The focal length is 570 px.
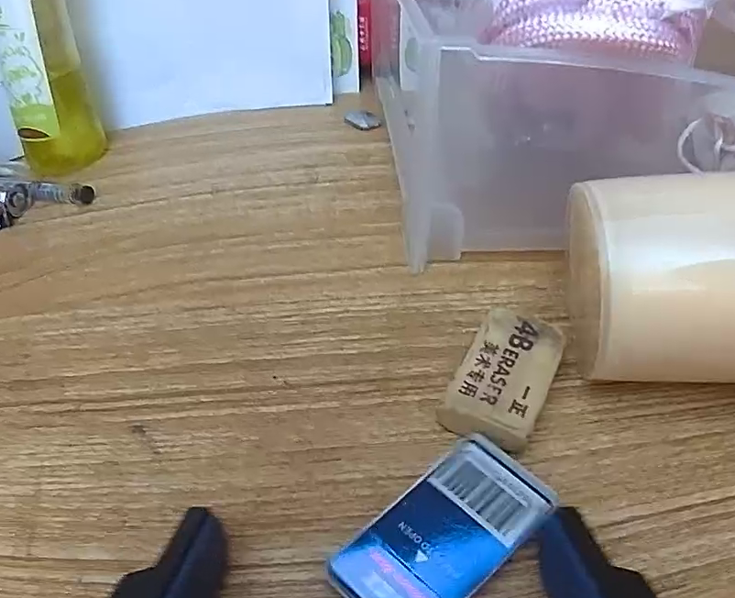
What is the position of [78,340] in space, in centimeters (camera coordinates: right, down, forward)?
(-9.4, 1.1, 16.6)

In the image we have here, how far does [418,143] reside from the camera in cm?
15.3

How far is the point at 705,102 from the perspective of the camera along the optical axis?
5.58 inches

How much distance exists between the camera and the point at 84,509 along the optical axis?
0.407ft

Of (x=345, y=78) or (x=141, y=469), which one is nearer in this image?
(x=141, y=469)

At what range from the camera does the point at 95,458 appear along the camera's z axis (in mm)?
135

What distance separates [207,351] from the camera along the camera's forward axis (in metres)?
0.161

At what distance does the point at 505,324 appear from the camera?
0.500 ft

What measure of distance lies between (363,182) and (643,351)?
0.446 feet

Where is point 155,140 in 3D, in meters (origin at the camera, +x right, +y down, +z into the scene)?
(-0.107, -0.082, 0.265)

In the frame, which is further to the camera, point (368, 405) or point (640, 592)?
point (368, 405)

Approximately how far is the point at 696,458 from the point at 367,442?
0.091m

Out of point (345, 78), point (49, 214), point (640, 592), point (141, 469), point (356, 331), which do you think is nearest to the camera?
point (640, 592)

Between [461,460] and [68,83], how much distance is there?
242 mm

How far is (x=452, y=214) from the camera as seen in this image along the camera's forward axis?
0.173 metres

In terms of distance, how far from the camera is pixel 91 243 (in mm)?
204

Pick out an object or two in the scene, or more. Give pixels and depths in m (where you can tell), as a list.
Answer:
- cream jar [705, 277]: 0.112 m
- clear plastic bin [476, 149]
- beige eraser [503, 378]: 0.138 m
- small blue lead case [444, 543]: 0.110 m

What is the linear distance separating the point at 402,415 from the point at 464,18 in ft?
0.366
